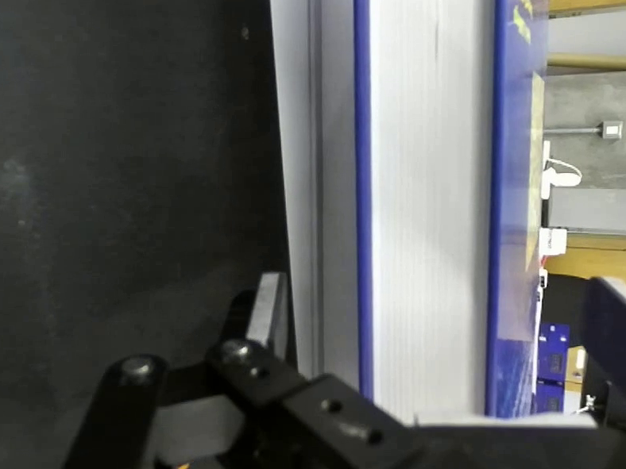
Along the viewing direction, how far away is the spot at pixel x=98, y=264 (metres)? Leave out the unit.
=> 0.121
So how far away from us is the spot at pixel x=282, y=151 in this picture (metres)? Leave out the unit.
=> 0.196
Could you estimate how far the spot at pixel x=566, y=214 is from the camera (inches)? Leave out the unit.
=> 133.0
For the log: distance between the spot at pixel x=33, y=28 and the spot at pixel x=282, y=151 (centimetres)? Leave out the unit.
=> 10.1
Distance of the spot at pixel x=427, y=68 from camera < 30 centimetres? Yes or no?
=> yes
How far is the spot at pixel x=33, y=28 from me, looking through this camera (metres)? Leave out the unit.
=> 0.104
